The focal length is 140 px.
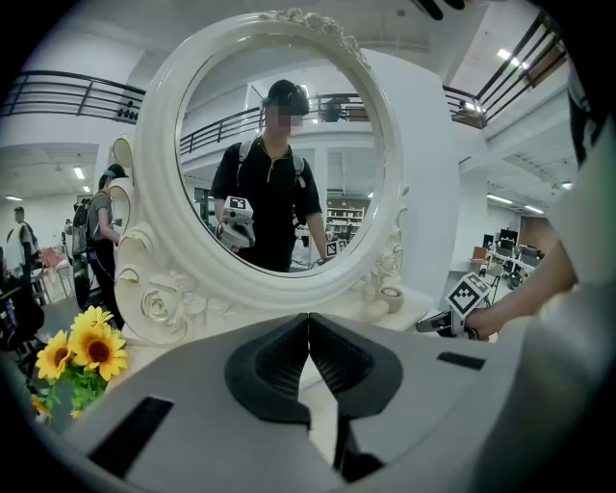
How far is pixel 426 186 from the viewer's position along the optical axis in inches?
21.38

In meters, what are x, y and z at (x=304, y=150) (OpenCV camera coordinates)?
(-0.052, -1.856, 2.572)

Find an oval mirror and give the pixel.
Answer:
(280, 144)

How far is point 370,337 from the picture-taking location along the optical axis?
0.222 ft

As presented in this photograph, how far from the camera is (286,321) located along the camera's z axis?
94 mm

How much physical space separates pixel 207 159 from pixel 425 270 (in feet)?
15.141

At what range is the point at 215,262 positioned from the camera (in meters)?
0.170

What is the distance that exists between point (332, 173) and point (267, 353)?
309.7 centimetres

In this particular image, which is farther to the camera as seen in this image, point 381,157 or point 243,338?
point 381,157

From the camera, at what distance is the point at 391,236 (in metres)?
0.356

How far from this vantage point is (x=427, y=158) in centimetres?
51.4

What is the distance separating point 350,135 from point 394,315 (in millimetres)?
3064

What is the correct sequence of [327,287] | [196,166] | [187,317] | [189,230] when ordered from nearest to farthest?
[189,230] → [187,317] → [327,287] → [196,166]

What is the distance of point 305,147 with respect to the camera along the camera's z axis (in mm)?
2553

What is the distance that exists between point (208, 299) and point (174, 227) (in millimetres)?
114

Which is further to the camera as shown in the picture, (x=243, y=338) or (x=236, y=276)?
(x=236, y=276)

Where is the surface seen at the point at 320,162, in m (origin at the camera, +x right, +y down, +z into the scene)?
(0.265, -1.592, 2.575)

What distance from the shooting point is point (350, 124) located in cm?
224.4
